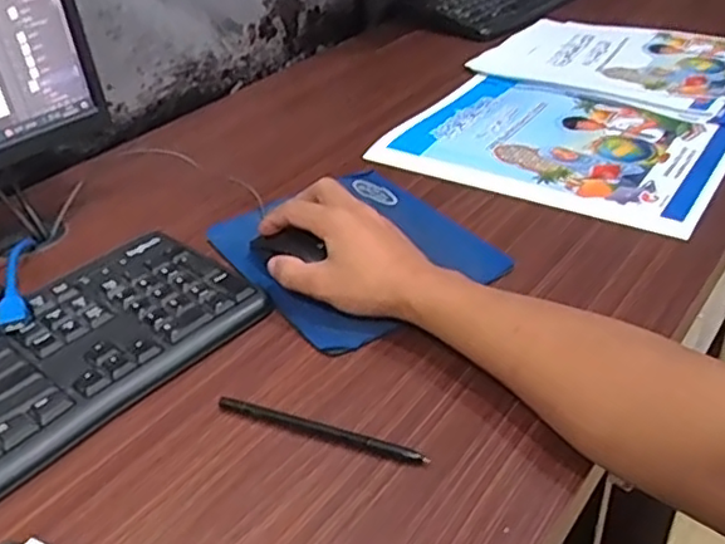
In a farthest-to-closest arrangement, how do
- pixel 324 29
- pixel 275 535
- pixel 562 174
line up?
pixel 324 29
pixel 562 174
pixel 275 535

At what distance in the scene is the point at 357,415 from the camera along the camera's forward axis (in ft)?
1.514

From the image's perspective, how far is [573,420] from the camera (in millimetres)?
402

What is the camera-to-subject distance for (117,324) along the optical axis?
20.34 inches

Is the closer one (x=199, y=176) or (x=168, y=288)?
(x=168, y=288)

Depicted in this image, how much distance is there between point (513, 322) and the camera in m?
0.444

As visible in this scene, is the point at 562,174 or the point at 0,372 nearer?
the point at 0,372

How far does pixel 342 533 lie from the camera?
0.388 meters

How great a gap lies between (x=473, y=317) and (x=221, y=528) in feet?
0.636

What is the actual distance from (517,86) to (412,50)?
0.491 ft

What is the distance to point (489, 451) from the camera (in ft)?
1.395

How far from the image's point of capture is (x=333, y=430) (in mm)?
438

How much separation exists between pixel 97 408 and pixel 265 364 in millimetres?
109

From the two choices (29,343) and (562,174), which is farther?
(562,174)

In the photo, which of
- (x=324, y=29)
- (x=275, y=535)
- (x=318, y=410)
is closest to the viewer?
(x=275, y=535)

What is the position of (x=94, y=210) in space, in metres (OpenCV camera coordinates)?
(-0.244, -0.056, 0.684)

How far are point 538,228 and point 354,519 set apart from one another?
0.356 metres

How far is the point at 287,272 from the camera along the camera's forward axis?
0.529m

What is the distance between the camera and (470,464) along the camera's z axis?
1.376 ft

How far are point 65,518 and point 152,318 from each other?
0.154 m

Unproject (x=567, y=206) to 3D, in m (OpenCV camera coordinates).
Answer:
(0.183, -0.058, 0.645)

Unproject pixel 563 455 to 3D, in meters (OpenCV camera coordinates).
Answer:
(0.116, 0.106, 0.413)

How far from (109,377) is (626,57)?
29.51 inches
